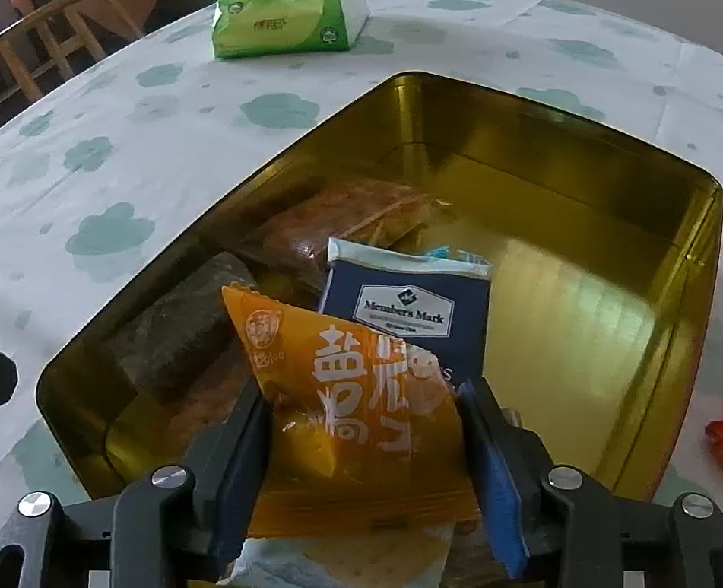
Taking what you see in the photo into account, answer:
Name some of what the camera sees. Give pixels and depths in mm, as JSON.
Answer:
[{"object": "orange snack packet", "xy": [355, 421], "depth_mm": 96}, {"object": "pale cracker packet", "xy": [340, 573], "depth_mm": 103}, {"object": "gold tin", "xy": [560, 177], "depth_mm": 218}]

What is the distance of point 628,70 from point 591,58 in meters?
0.04

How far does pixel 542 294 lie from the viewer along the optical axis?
0.644 feet

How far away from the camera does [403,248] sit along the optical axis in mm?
214

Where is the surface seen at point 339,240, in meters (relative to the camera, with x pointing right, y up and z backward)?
(-0.008, 0.019, -0.164)

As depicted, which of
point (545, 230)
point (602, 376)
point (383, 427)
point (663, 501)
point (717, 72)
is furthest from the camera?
point (717, 72)

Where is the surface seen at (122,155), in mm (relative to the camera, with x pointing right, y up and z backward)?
(-182, 103, -312)

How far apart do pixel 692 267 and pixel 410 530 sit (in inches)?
6.88

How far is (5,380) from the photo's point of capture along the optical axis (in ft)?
0.41

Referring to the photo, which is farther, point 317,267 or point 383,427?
point 317,267

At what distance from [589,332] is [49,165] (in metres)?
0.41

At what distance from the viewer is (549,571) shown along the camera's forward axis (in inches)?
2.49

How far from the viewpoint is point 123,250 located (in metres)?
0.24

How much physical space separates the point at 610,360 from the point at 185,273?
174mm

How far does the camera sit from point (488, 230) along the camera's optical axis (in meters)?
0.22

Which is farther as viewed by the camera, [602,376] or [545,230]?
[545,230]

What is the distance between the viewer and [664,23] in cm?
79.5

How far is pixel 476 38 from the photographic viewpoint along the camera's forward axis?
0.37 m
